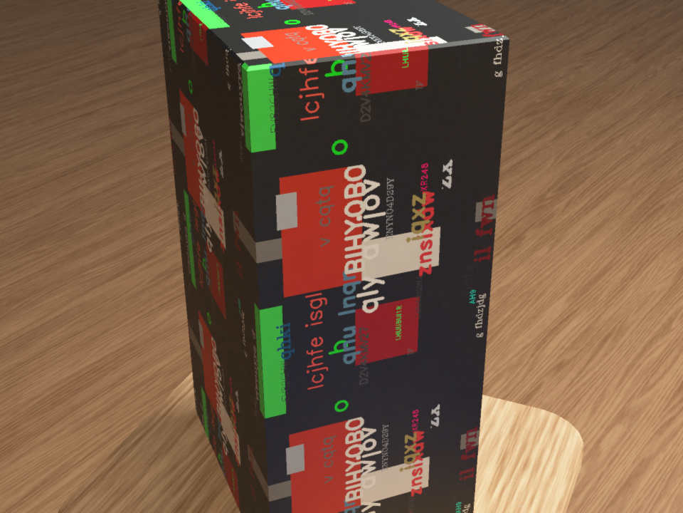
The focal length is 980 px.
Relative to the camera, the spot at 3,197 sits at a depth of 1072 mm.
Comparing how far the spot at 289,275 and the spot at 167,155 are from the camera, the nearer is the spot at 289,275.
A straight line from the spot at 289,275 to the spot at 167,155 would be 963 mm long.
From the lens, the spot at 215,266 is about 283 mm away.
